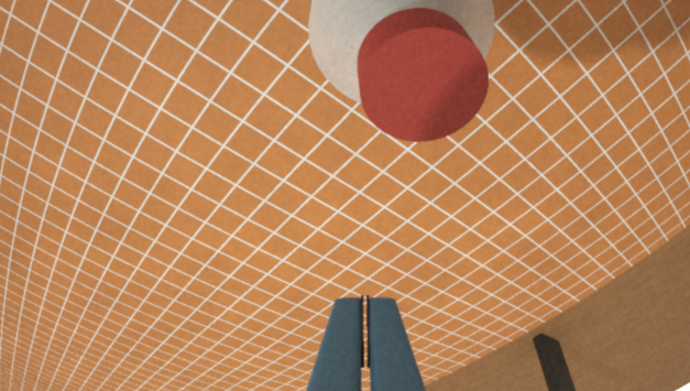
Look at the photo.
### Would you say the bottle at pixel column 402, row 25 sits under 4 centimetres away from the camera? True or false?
False

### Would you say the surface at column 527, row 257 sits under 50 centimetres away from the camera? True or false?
True

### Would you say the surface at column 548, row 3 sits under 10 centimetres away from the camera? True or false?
False

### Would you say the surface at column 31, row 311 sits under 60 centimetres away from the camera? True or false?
True

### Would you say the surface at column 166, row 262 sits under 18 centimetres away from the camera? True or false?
False

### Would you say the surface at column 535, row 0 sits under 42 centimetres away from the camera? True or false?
True

